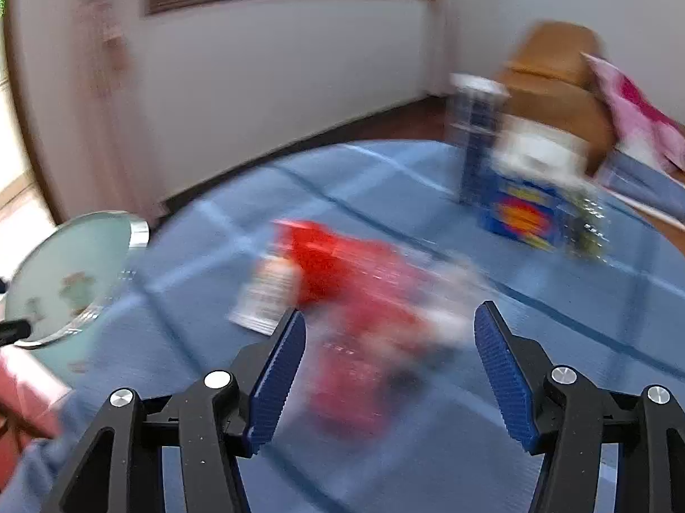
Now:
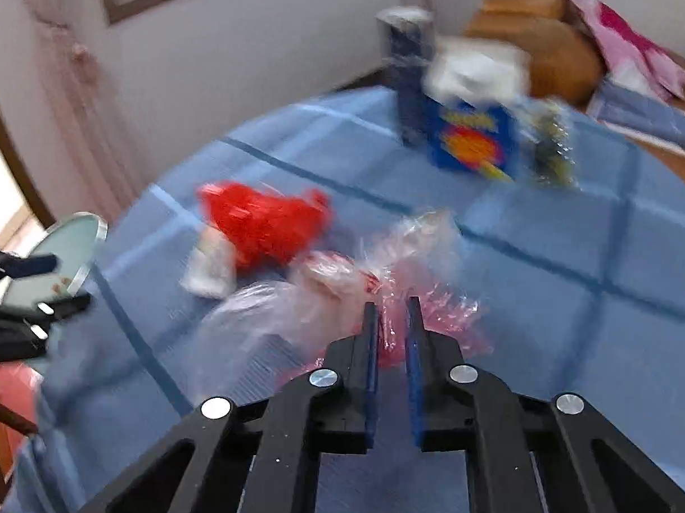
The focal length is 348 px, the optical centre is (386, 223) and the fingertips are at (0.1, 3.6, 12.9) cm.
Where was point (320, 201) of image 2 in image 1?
[393, 252]
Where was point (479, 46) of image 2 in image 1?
[541, 127]
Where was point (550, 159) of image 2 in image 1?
[582, 234]
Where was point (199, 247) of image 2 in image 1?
[258, 274]
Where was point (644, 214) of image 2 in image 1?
[657, 290]
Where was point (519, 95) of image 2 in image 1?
[571, 176]
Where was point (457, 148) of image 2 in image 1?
[508, 217]
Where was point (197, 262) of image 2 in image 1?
[252, 290]
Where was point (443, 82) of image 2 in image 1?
[510, 158]
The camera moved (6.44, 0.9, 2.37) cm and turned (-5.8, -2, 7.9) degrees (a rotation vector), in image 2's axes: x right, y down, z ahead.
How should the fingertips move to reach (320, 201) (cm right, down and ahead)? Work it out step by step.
Match in image 1: (393, 252)
Lens distortion: small
Corrected for the turn = (393, 252) rotated by (5.8, 2, -7.9) degrees = (407, 215)
Shift in x = 407 - 320 = 87 px
Pixels from centre = 407 - 386 = 21 px
Depth = (focal length * move right - pixels from centre * move ahead) / shift = (348 * 6.44 - 21 * 2.37) / 87 = (2241.12 - 49.77) / 87 = 2191.35 / 87 = 25.2 cm
Right of the camera = (x - centre x) * depth / focal length = (320 - 386) * 25.2 / 348 = -4.8 cm
Down from the camera = (y - centre y) * depth / focal length = (201 - 223) * 25.2 / 348 = -1.6 cm
From the fingertips = (right, down, depth) - fingertips = (-4.8, -1.6, 25.2) - (0.1, 3.6, 12.9) = (-4.9, -5.2, 12.3) cm
Would closing now pinch that exact spot? no
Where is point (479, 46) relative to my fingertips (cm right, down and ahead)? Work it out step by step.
Match in image 1: (541, 127)
Lens distortion: too large to triangulate
Estimated depth: about 25.0 cm
Right of the camera: about 7.6 cm
Down from the camera: about -14.5 cm
From the fingertips = (right, down, depth) - fingertips = (7.6, -14.5, 25.0) - (0.1, 3.6, 12.9) = (7.5, -18.1, 12.1) cm
Would closing now pinch that exact spot? no
